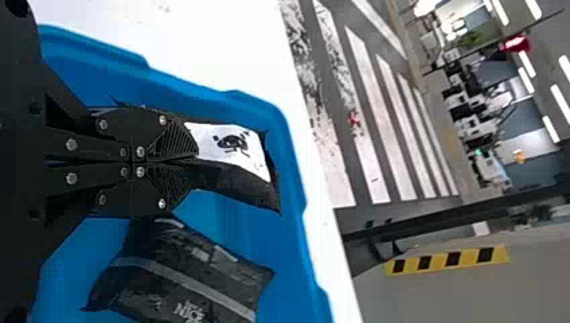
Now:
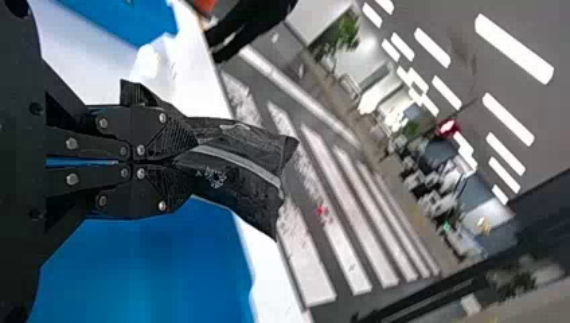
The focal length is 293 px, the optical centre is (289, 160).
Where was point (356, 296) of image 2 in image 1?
[375, 205]
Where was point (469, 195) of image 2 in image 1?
[514, 122]
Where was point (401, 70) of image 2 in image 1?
out of view
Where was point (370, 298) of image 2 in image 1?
[387, 208]
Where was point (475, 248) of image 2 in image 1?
[502, 175]
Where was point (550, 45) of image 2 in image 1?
out of view
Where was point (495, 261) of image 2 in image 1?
[522, 196]
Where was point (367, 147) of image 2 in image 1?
[414, 57]
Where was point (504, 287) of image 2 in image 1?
[518, 215]
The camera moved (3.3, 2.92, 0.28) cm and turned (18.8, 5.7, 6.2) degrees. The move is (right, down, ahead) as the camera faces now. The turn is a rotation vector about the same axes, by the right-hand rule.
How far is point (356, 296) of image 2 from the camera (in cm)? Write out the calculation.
Match in image 1: (375, 205)
Lens distortion: small
With the camera's turn undone = (375, 205) rotated by (-18.8, -5.7, -6.2) degrees = (361, 301)
Shift in x = 361 - 356 = 5 px, too small to triangulate
Depth ≈ 228.9 cm
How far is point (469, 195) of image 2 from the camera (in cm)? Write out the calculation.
Match in image 1: (514, 122)
Lens distortion: small
With the camera's turn undone = (514, 122) rotated by (-18.8, -5.7, -6.2) degrees = (471, 197)
Shift in x = 471 - 469 = 2 px, too small to triangulate
Depth ≈ 579.8 cm
